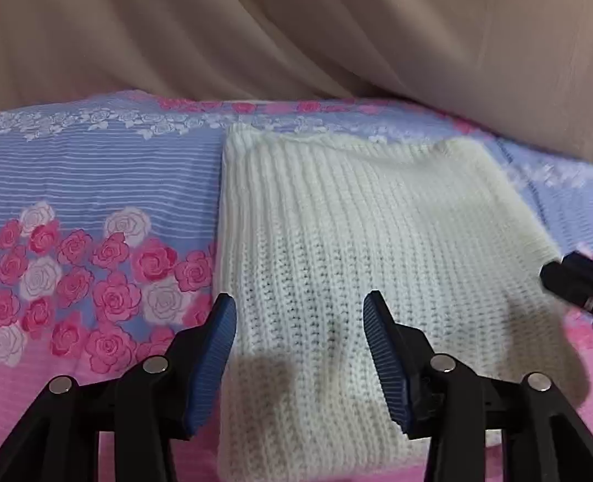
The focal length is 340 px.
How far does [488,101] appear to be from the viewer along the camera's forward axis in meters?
0.383

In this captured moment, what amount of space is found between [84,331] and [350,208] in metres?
0.176

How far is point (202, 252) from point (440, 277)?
0.501 ft

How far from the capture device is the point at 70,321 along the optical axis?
170 mm

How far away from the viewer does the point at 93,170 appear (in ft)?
0.813

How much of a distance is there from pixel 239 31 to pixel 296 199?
0.929 feet

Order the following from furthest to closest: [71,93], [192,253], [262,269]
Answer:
[71,93]
[192,253]
[262,269]

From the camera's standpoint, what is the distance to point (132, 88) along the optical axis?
402mm

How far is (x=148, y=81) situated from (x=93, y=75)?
8.2cm

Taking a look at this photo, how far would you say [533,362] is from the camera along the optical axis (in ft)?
0.470

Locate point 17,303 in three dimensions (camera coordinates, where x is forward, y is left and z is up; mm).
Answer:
(166, 185, -46)

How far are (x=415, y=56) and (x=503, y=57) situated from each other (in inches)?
4.82

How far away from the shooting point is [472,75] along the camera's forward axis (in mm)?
355

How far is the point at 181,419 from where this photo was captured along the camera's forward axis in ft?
0.210

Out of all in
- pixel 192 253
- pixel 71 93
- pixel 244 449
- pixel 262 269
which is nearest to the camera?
pixel 244 449

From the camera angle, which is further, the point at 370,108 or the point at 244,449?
the point at 370,108

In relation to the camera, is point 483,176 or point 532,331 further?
point 483,176

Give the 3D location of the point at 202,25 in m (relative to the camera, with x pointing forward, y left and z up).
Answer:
(0.332, 0.113, 0.254)

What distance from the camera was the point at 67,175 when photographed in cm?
24.0

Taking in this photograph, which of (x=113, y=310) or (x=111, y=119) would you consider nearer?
(x=113, y=310)

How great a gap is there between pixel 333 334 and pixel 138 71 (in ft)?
1.402

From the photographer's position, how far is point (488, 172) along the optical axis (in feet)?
0.781

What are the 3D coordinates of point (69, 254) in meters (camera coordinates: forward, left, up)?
(0.199, 0.159, -0.013)
